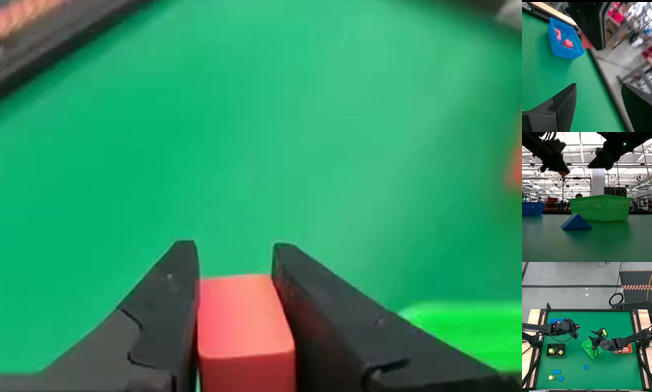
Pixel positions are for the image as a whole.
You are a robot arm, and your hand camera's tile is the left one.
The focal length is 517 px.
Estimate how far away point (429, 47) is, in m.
0.47
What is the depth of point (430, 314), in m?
0.24
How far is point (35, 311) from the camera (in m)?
0.28
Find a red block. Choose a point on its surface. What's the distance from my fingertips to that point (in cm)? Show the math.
Where the fingertips would meet: at (233, 273), depth ≈ 11.0 cm
Red block: at (245, 369), depth ≈ 7.4 cm
Forward = object depth - fingertip depth = 7.4 - 11.0 = -3.6 cm
Right of the fingertips ≈ -0.1 cm
Down from the fingertips ≈ 0.8 cm
Straight-line distance = √(forward² + right² + down²) = √((-3.6)² + (-0.1)² + 0.8²) = 3.7 cm
